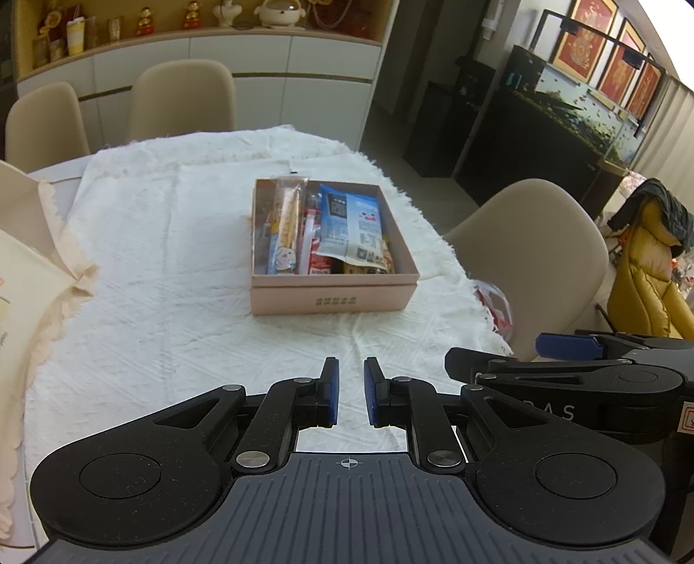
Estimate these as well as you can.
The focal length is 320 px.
> Find the distance between the spot at x=224, y=48 and the camera. I need it in cm. A rough figure will do. Digits only.
100
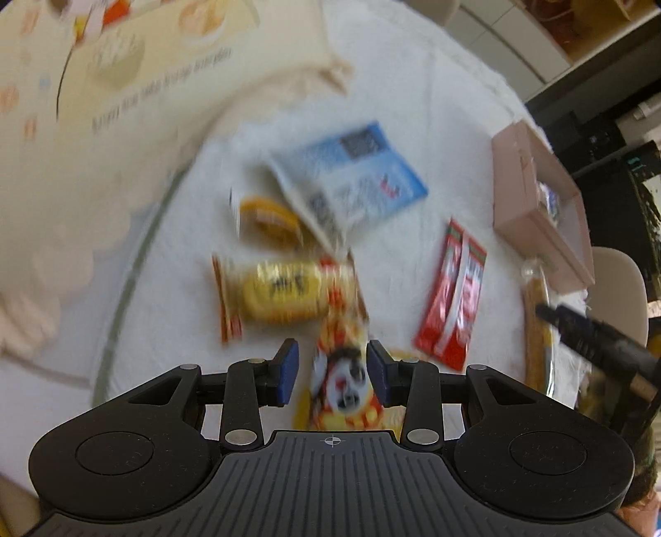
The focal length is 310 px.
> Find the distance between the spot at x=163, y=96 and the camera. I need it in cm. A rough figure will do. Digits only.
17
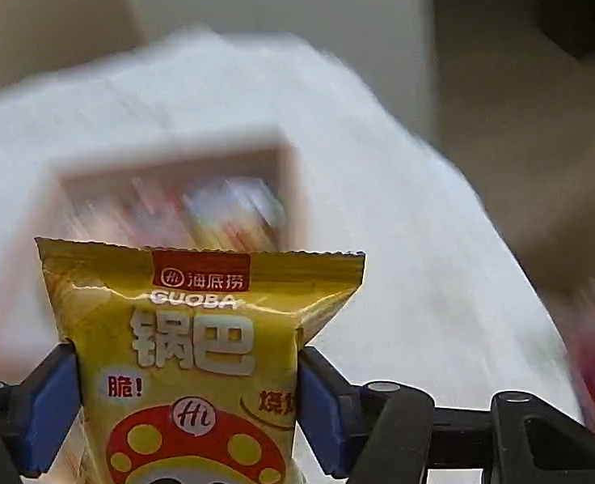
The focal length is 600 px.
> Find the distance between the spot at x=308, y=207 and the camera. I need it in cm. A rough figure will do. Digits only.
49
